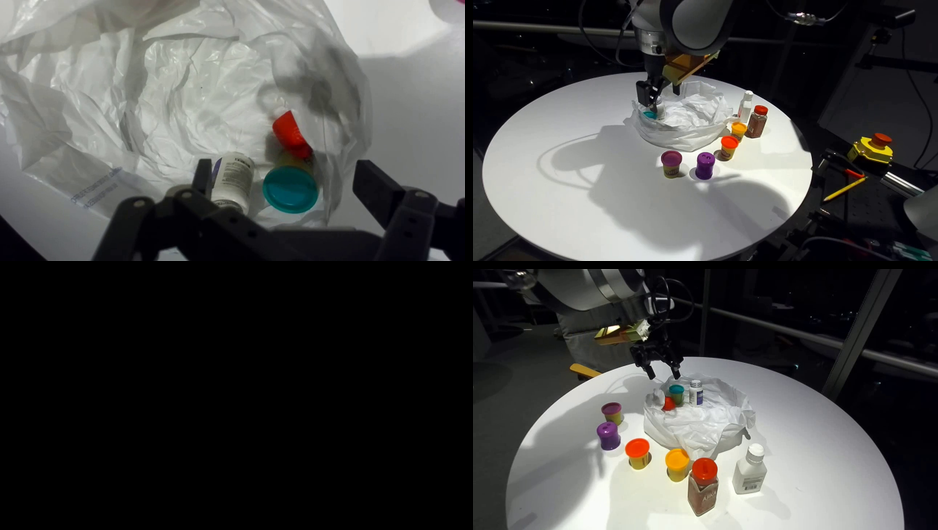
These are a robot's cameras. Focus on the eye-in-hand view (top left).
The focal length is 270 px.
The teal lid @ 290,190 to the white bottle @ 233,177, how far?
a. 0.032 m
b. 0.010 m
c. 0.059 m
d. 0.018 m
c.
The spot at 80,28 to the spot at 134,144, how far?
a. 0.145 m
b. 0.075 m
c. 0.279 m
a.
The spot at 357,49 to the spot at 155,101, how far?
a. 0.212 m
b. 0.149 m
a.
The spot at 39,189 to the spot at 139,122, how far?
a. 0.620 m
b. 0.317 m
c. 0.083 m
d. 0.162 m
b.
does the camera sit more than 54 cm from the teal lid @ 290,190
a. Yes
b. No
b.
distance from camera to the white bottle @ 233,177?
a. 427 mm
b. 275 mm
b.
